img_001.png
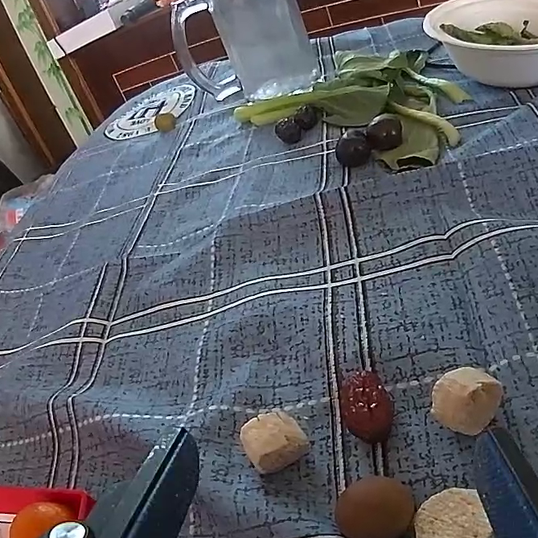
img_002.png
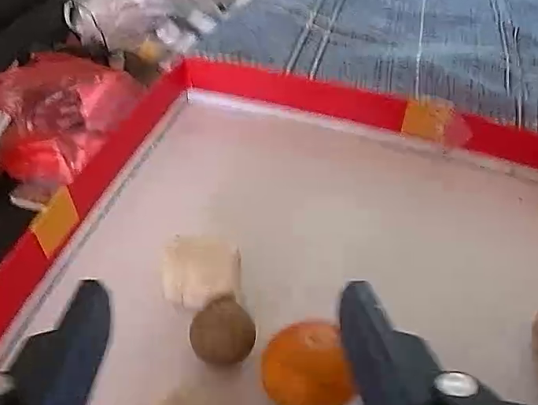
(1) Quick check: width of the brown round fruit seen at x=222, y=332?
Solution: Around 22 mm across.
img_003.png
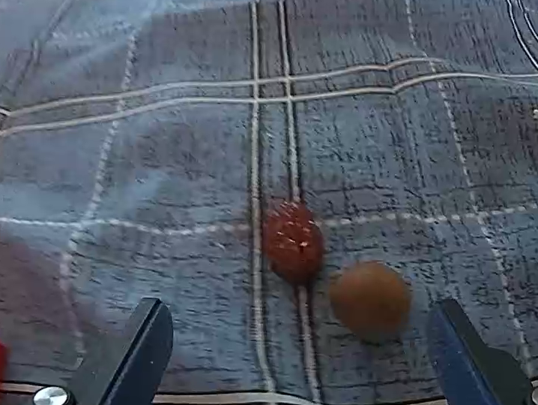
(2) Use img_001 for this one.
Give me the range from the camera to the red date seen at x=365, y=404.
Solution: 182 mm.
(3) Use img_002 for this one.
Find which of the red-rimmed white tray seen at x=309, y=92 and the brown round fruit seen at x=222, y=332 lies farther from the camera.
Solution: Probably the red-rimmed white tray.
